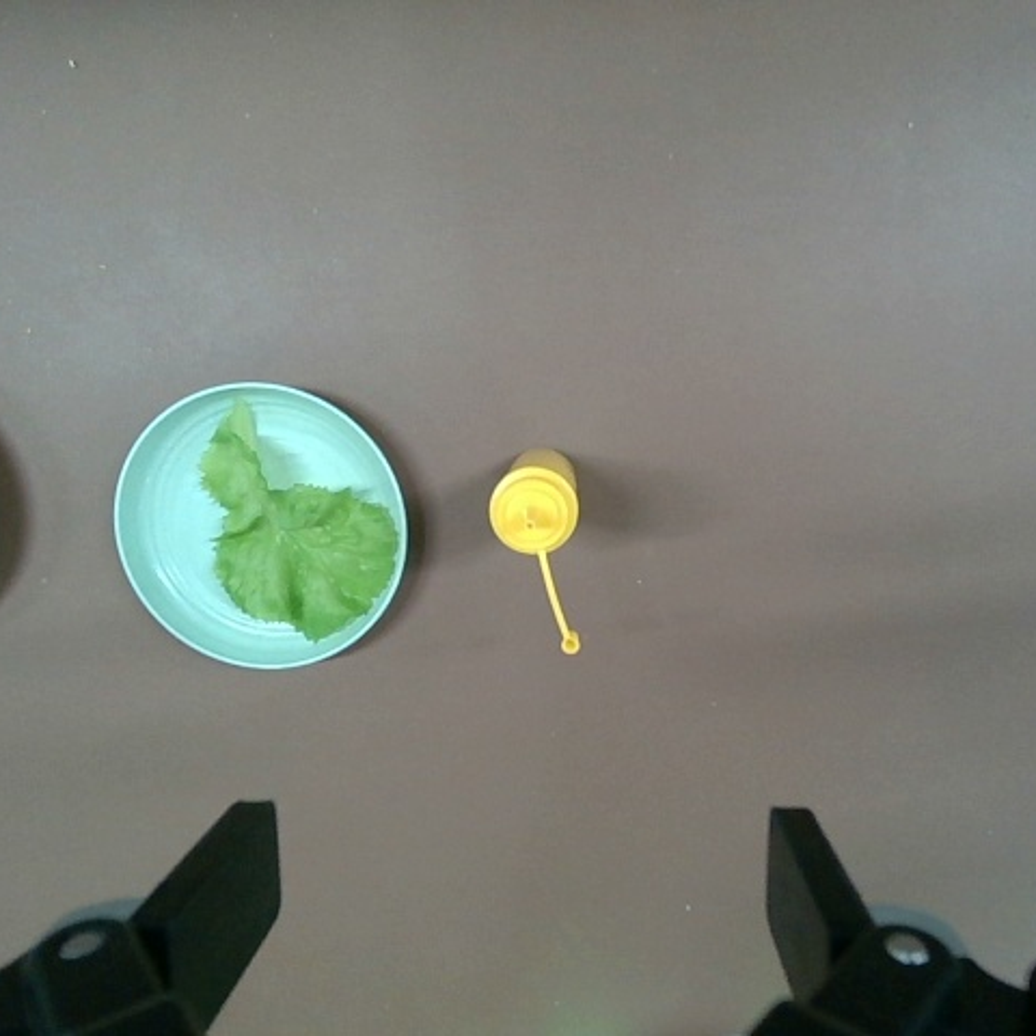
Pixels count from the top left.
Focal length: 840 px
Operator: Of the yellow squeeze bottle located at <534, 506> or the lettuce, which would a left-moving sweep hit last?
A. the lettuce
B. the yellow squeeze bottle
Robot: A.
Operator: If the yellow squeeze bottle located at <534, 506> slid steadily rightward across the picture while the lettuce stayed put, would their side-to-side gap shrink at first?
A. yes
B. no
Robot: B.
